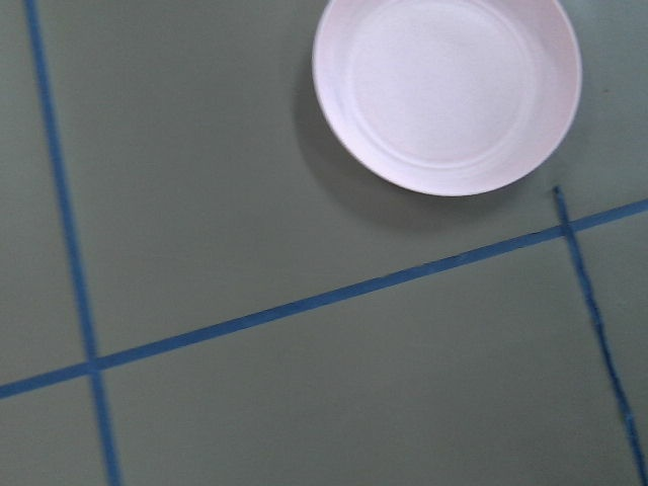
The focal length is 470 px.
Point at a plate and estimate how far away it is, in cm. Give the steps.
Pixel: (451, 95)
Edges: (318, 97), (579, 97)
Apparent span = 579 − 318 = 261 px
Real span ≈ 21.7 cm
Depth = focal length × real span ÷ apparent span = 470 × 21.7 ÷ 261 = 39.1 cm
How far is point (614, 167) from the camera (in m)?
0.415
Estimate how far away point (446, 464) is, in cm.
37.3
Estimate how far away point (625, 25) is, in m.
0.437
